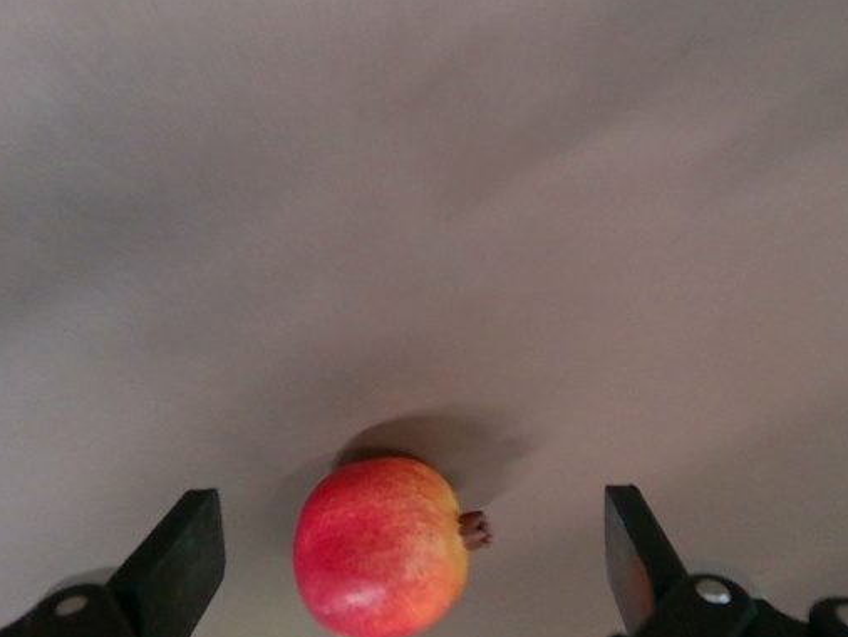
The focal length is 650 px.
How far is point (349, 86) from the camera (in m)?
0.221
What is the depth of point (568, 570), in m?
0.369
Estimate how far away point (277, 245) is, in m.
0.250
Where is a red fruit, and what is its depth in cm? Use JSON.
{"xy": [379, 552], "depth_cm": 26.0}
